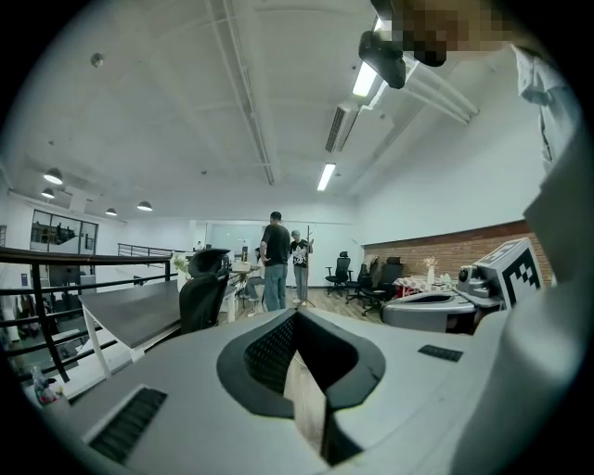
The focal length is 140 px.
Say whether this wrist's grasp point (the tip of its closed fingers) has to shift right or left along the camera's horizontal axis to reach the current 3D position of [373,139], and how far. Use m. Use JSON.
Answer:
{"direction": "right", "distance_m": 1.302}

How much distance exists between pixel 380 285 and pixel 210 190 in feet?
17.968

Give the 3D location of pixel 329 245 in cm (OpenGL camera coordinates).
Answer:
(100.2, -23.8, -423.7)

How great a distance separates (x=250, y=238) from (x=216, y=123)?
3414mm

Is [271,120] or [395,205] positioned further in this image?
[395,205]

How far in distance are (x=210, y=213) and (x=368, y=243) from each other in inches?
192.55

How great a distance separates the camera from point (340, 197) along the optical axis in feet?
14.289

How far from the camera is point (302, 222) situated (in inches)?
166.49

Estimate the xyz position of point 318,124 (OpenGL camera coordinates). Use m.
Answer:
(0.381, 2.018, -2.080)

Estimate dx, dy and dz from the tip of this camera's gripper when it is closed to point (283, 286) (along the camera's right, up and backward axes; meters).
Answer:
(-0.217, -0.678, -1.920)

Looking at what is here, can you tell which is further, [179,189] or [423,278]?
[179,189]

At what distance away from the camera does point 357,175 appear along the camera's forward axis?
337.5 centimetres

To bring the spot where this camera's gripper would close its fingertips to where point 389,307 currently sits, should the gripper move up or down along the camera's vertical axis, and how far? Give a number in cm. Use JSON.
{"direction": "down", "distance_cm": 3.0}

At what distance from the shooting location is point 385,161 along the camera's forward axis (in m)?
2.615

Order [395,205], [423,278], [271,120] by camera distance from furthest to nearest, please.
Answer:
1. [395,205]
2. [271,120]
3. [423,278]

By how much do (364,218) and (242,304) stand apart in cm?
389.4

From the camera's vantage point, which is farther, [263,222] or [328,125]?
[263,222]

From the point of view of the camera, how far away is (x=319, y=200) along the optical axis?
4.311 metres

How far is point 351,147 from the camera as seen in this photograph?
2.294 metres

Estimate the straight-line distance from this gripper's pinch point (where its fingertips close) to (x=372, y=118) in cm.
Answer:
232.1

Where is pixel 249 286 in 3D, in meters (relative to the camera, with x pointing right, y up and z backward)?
(-1.103, -1.114, -3.012)

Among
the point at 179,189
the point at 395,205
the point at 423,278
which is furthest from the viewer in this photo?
the point at 179,189

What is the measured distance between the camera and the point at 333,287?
4.062 m

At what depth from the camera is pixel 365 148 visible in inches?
88.33

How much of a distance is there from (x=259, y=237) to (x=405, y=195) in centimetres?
420.2

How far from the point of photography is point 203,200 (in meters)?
4.054

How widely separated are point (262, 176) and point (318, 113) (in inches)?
105.16
